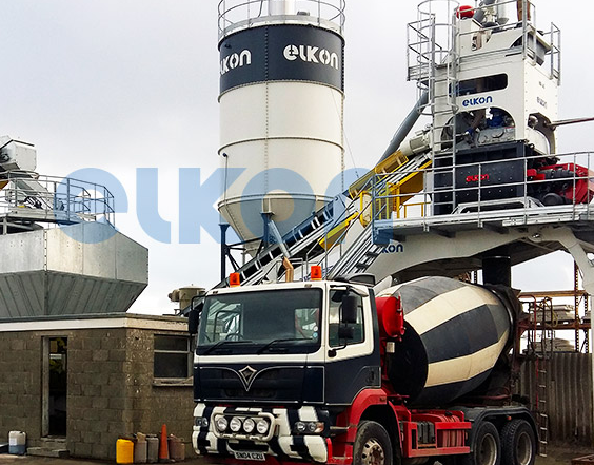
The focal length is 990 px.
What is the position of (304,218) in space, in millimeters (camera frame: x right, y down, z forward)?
(193, -347, 25133)

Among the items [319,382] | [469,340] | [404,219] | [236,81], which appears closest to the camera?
[319,382]

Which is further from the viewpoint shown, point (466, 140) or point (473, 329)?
point (466, 140)

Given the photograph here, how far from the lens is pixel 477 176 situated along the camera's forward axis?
2175cm

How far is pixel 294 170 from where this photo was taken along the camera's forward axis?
984 inches

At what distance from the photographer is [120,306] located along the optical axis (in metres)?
32.0

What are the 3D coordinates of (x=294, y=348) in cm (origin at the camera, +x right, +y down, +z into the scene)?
(-4, 171, 1477)

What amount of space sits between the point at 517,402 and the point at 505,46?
25.3 ft

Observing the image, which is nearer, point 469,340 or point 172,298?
point 469,340

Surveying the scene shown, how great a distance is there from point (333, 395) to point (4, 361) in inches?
433

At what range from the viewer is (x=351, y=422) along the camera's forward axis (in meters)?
14.7

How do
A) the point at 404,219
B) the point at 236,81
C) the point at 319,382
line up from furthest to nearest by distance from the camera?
the point at 236,81, the point at 404,219, the point at 319,382

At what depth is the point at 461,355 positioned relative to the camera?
1777cm

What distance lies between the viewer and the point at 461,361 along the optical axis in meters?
17.8

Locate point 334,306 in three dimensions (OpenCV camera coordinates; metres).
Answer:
(0.55, 1.10, 14.93)

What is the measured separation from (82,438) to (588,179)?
11677 mm

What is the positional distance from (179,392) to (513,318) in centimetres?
729

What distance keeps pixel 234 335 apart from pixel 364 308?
6.76 feet

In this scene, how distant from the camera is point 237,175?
25.4m

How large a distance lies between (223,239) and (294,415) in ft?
38.9

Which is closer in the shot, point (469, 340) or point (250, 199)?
point (469, 340)

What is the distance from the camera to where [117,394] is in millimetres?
20677

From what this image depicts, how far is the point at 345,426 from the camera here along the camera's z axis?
1470 cm
